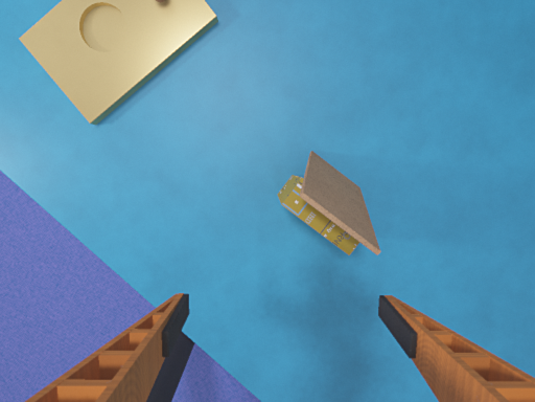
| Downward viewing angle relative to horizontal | 84° |
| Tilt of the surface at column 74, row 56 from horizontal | 0° |
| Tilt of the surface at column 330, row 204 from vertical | 17° |
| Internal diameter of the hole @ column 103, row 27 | 5.4 centimeters |
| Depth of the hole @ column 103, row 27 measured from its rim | 0.7 centimeters |
